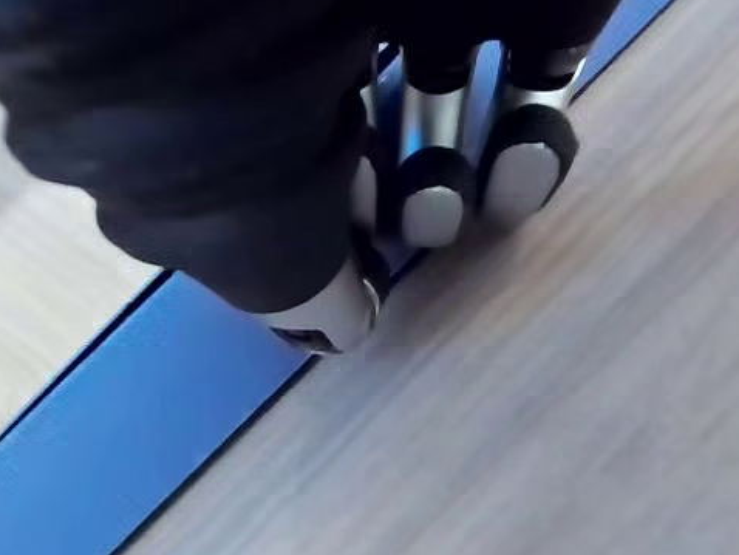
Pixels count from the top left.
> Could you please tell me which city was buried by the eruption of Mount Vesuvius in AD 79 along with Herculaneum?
Pompeii was buried by that eruption along with Herculaneum.
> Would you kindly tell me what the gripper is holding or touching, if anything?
The fingers are at the blue strip, but it isn't clear whether they are actually touching or holding it.
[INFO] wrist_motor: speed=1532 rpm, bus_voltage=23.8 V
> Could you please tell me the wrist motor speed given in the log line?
The logged wrist motor speed is 1532 rpm.
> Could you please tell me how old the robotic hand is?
I'm sorry, but I can't tell the hand's age from the photo.
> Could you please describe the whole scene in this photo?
A dark robotic hand with silver and pale grey fingertips reaches down over a pale, wood-grained surface. A long blue strip with dark edges runs diagonally across the view beneath the hand. Parts of the picture are blurred.
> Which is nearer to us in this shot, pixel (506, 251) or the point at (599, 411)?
Going with the point at (599, 411).
